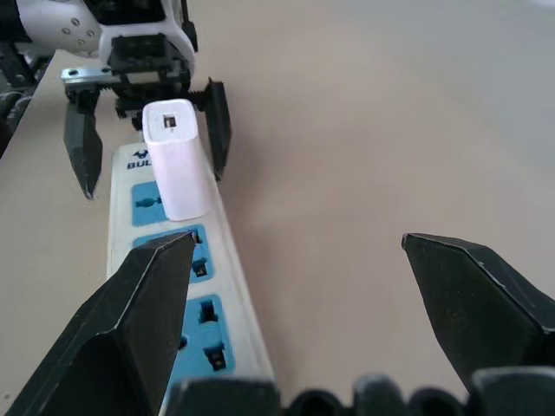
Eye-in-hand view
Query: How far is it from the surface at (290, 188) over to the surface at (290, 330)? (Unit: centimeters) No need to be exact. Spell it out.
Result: Ten centimetres.
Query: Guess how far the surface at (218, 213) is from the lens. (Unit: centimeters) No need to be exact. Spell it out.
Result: Seventeen centimetres.
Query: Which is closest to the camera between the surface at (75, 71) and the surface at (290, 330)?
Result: The surface at (290, 330).
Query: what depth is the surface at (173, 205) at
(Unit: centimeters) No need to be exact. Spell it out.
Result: Sixteen centimetres.
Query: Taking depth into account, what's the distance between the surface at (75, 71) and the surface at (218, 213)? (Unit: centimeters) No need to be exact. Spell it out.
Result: Thirteen centimetres.
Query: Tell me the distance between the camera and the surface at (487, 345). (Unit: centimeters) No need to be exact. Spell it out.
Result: Seven centimetres.
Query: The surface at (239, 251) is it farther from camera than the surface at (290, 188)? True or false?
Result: False.
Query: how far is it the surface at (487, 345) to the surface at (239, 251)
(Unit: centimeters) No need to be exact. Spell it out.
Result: Fourteen centimetres.
